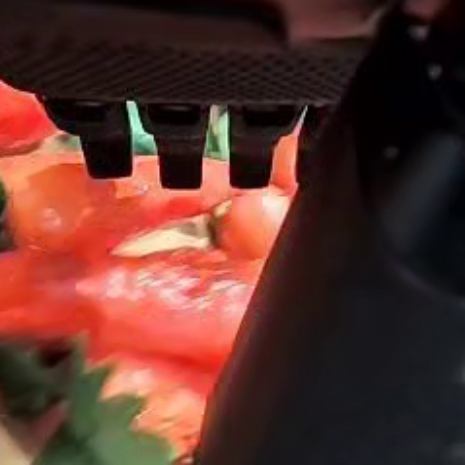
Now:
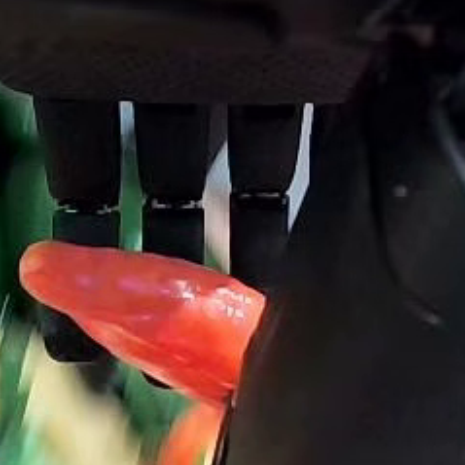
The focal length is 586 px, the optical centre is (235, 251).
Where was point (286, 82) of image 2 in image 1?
on the gripper
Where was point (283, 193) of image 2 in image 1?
out of view
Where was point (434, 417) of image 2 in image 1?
on the gripper
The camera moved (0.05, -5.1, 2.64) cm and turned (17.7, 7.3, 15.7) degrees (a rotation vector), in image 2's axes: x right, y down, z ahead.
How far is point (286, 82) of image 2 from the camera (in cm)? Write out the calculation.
Match in image 1: it moves with the camera, so can't triangulate
Depth by eye ≈ 8.4 cm
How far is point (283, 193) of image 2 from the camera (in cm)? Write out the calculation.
Match in image 1: out of view, so can't triangulate
Depth by eye ≈ 15.8 cm
